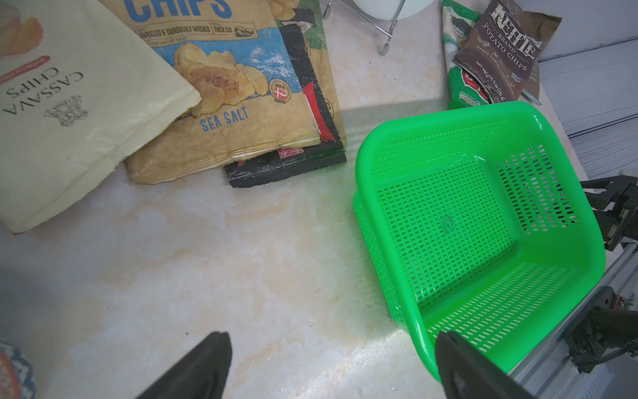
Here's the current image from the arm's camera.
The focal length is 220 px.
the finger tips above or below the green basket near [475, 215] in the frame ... below
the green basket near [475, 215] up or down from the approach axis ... down
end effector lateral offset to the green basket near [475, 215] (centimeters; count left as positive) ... -25
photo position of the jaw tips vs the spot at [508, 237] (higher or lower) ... lower
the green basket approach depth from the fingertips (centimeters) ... 27
